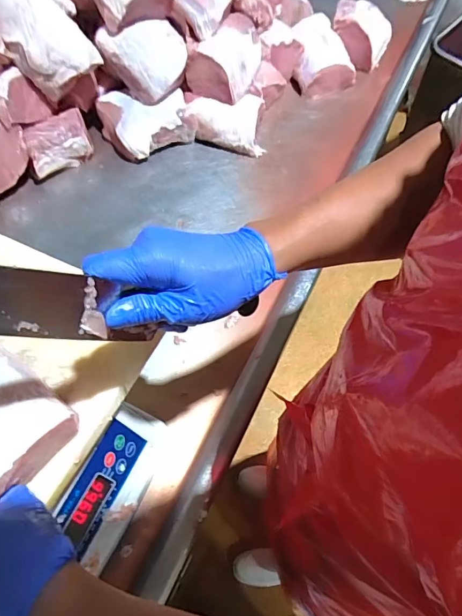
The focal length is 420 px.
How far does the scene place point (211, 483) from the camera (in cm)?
50.8

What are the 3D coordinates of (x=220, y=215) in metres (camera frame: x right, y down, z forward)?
(-0.016, -0.154, 0.795)

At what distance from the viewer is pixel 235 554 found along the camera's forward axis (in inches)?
46.63

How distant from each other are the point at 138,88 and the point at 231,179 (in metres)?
0.227

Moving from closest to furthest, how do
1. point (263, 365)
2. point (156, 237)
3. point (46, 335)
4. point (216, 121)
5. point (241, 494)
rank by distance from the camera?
1. point (46, 335)
2. point (156, 237)
3. point (263, 365)
4. point (216, 121)
5. point (241, 494)

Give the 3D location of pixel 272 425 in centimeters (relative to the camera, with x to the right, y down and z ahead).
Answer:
(15.1, 43.5, 144.9)

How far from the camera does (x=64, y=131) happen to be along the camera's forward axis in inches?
31.85

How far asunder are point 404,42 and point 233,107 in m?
0.549

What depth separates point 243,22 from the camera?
911 mm

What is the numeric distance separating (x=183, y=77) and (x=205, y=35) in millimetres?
77

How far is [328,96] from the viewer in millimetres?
992

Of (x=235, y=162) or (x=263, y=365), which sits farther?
(x=235, y=162)

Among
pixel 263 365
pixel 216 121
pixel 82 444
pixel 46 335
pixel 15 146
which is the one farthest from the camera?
pixel 216 121

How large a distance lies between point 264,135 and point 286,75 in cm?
16.8

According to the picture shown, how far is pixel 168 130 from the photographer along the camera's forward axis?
855mm

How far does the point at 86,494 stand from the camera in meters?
0.437

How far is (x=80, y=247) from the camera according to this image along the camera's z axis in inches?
29.79

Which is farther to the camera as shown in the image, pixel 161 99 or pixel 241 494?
pixel 241 494

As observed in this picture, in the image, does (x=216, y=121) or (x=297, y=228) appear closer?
(x=297, y=228)

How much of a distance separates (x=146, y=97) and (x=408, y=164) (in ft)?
2.050

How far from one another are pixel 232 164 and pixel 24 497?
2.327 ft

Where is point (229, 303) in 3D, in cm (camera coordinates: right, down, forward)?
(-0.1, 0.0, 32.6)

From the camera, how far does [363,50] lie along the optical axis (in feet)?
3.332
